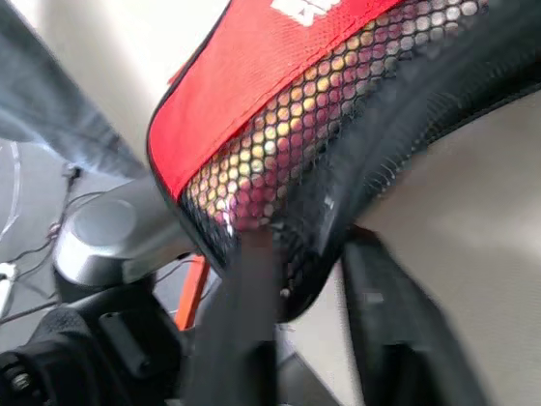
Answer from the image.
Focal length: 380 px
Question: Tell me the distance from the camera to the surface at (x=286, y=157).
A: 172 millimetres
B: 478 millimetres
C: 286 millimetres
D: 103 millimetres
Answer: D

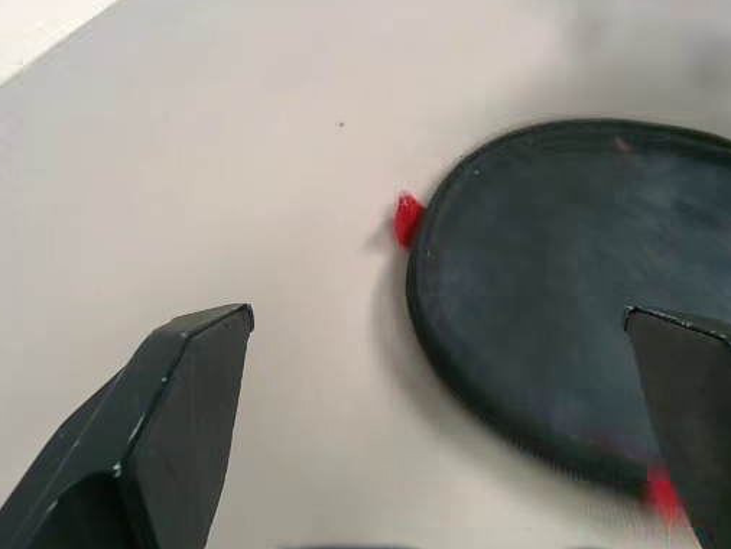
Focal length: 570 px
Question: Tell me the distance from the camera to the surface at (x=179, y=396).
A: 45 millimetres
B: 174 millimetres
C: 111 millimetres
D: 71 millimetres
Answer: D

